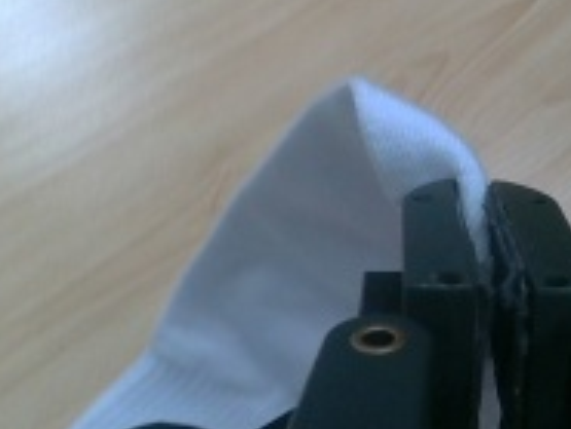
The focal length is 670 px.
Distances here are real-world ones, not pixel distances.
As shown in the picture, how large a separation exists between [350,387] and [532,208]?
0.05 meters

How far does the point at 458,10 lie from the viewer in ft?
1.06

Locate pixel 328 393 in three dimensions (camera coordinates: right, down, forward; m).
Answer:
(0.004, 0.018, 0.067)

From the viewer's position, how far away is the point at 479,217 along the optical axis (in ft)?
0.36

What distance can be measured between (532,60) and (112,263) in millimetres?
204

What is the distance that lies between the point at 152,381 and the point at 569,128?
19.8 centimetres

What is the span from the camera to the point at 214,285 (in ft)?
0.70

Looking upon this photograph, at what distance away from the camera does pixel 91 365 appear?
23.3 centimetres

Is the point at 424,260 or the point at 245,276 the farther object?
the point at 245,276

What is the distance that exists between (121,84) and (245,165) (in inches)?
2.59

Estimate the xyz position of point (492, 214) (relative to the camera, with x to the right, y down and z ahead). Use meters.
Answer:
(0.033, 0.000, 0.105)

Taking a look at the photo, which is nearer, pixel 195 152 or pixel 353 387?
pixel 353 387

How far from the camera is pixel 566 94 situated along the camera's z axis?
0.960 ft

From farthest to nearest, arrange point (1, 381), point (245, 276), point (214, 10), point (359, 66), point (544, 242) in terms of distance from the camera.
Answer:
point (214, 10) > point (359, 66) > point (1, 381) > point (245, 276) > point (544, 242)

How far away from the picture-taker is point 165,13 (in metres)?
0.32

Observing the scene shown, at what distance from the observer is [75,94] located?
298mm

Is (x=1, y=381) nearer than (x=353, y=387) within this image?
No

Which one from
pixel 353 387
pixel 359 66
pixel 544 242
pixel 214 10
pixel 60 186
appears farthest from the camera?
pixel 214 10

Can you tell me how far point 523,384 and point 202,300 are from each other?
14.8 centimetres

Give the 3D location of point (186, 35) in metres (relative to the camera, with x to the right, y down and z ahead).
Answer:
(-0.041, -0.078, 0.317)

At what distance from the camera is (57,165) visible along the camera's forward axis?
0.28m

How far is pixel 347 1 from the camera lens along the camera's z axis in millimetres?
328

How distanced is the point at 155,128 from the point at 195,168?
0.03 meters
